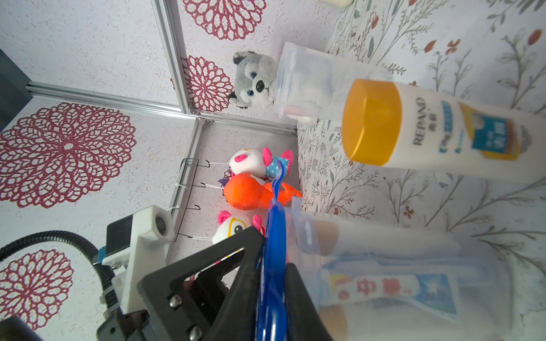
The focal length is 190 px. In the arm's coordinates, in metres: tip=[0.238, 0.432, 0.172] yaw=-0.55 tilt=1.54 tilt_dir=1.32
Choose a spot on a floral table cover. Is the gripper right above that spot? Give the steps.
Floral table cover: at (467, 49)
Spot straight below the gripper: (544, 290)
Gap right in the image ≈ 0.078 m, ignoring height (the point only appears left of the landing spot because of the viewpoint)
Gap up in the image ≈ 0.146 m
Image right, in the arm's axes = (cos(yaw), sin(yaw)) = (cos(-0.55), sin(-0.55)) = (0.853, -0.523)
Image up, in the arm's axes = (-sin(yaw), cos(yaw)) = (0.523, 0.853)
Move = gap right × image right + gap up × image up = 0.078 × (0.853, -0.523) + 0.146 × (0.523, 0.853) = (0.143, 0.084) m
New position = tip + move = (0.238, 0.432) + (0.143, 0.084) = (0.381, 0.516) m
Length of the move = √(0.143² + 0.084²) = 0.166 m
Lined up (within 0.02 m)? 0.166 ≥ 0.02, so no
